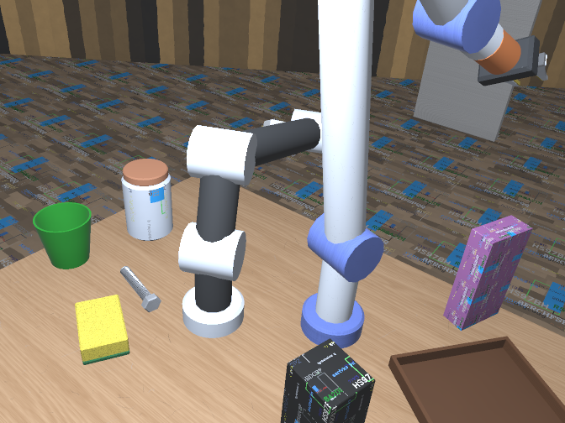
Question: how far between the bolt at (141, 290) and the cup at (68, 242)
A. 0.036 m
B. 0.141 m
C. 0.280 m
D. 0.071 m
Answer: B

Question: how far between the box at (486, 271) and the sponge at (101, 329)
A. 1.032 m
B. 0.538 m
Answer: B

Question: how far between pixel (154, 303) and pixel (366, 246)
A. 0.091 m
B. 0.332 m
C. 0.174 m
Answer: B

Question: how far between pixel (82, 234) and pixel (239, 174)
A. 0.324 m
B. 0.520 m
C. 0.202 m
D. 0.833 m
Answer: A

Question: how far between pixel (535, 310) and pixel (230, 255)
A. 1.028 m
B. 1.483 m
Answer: B

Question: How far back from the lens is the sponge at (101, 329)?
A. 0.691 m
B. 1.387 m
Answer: A

